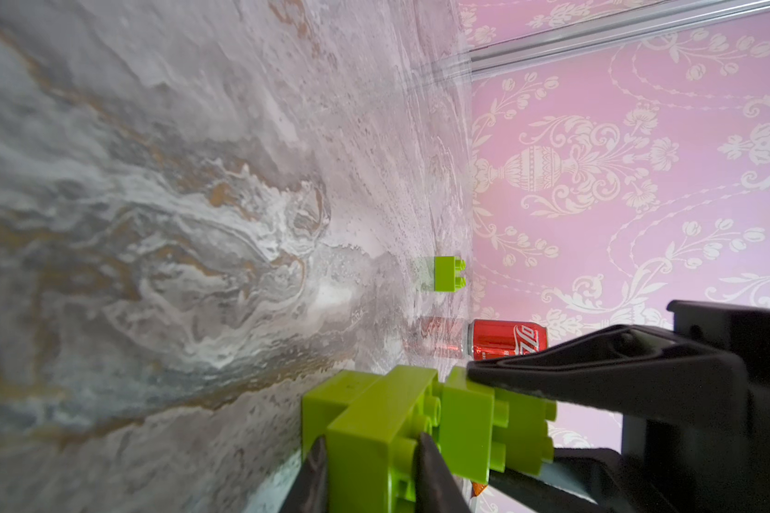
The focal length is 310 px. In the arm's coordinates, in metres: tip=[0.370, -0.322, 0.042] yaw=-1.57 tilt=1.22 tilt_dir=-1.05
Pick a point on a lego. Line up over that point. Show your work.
Lego: pixel (449, 264)
Where the gripper would land: (294, 430)
Gap right in the picture ~ 0.208 m
Gap up in the picture ~ 0.061 m
Picture right, in the arm's axes = (cos(yaw), sin(yaw)) = (cos(-1.57), sin(-1.57)) = (0.001, -1.000)
Picture up, in the arm's axes = (-sin(yaw), cos(yaw)) = (1.000, 0.001)
Move = gap right * picture right + gap up * picture up = 0.208 * (0.001, -1.000) + 0.061 * (1.000, 0.001) = (0.061, -0.208) m
New position = tip + move = (0.370, -0.322) + (0.061, -0.208) = (0.431, -0.530) m
Length of the move = sqrt(0.061**2 + (-0.208)**2) = 0.217 m
Already lined up (within 0.02 m)? 0.217 >= 0.02, so no
